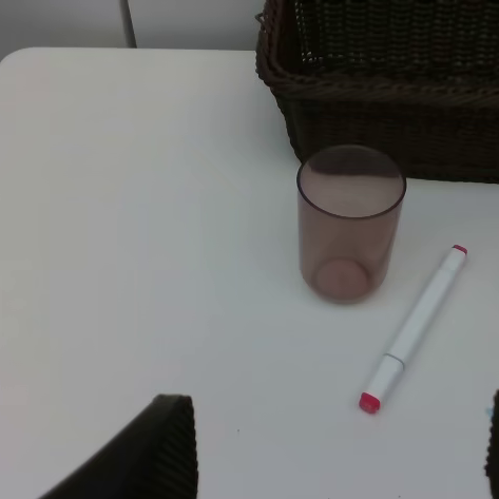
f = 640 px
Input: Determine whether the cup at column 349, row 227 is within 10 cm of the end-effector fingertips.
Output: No
